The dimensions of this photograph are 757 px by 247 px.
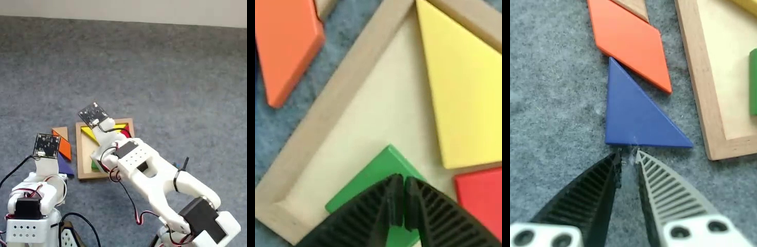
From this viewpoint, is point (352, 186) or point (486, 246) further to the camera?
point (352, 186)

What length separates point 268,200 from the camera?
0.13 meters

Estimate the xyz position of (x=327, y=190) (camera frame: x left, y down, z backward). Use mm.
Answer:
(21, 27, -135)

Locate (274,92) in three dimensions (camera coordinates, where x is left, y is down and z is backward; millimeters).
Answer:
(40, -12, -132)

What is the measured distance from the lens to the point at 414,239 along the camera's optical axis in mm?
121

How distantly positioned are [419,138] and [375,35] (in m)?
0.04

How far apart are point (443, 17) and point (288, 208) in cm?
9.7

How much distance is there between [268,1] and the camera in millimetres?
132

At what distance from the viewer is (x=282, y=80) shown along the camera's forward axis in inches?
5.18

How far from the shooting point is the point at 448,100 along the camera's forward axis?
12.2 centimetres

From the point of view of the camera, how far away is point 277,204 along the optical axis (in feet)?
0.43

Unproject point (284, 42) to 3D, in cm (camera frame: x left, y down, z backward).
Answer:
(3.6, -3.2, -13.1)

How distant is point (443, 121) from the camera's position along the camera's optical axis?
0.399 feet

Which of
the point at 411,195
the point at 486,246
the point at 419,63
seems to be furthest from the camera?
the point at 419,63

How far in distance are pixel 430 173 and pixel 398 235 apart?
2.7 cm

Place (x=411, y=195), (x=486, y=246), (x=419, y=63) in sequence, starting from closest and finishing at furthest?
(x=486, y=246), (x=411, y=195), (x=419, y=63)

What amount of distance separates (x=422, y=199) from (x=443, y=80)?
0.05 m

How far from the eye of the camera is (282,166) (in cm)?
13.1

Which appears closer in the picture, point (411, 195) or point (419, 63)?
point (411, 195)

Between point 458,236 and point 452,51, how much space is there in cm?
7.0

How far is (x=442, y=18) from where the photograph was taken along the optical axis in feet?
0.40

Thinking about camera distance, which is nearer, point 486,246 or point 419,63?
point 486,246

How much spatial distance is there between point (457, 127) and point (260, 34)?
8.5 centimetres
